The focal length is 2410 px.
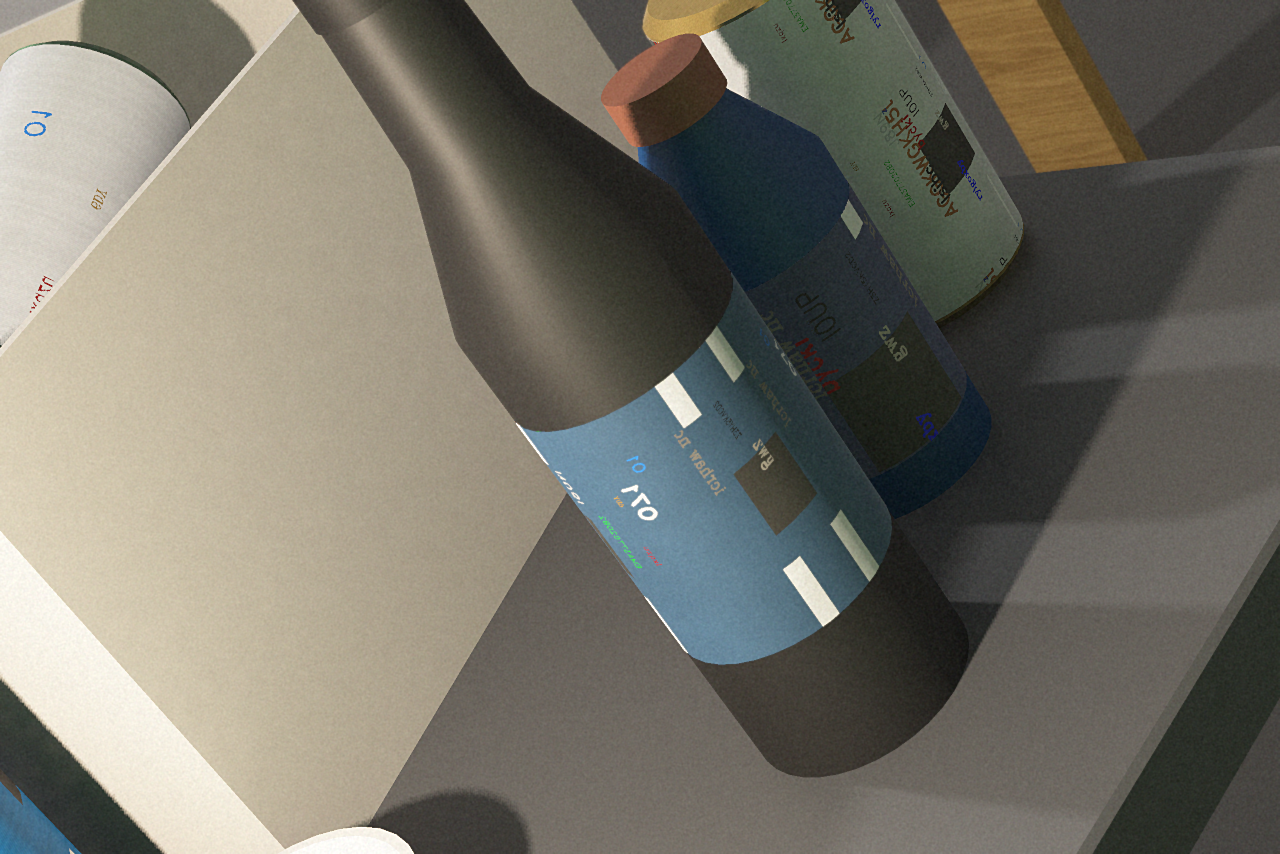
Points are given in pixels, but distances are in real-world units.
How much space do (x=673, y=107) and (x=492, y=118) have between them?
10.3 cm

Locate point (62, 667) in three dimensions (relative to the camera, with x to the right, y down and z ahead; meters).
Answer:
(-0.152, 0.063, 0.635)

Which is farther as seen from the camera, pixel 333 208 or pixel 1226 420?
pixel 333 208

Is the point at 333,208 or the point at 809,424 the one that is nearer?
the point at 809,424

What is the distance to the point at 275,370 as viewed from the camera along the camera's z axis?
68.1 cm

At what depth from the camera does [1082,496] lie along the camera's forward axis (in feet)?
2.01

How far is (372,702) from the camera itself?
0.69 meters

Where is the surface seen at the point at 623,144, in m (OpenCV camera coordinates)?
(-0.006, -0.096, 0.821)

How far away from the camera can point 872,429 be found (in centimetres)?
63.7

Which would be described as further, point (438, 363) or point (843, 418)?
point (438, 363)

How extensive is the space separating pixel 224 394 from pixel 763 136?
168 millimetres

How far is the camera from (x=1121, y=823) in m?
0.52

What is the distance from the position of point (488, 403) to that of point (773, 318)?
152 mm

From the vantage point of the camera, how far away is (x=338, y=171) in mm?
714

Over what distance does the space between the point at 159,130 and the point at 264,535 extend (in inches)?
7.50

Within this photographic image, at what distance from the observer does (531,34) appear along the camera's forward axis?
0.79 meters

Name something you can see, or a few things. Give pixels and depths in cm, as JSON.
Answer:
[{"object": "bottle", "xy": [808, 269], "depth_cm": 61.5}]

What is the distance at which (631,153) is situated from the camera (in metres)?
0.82
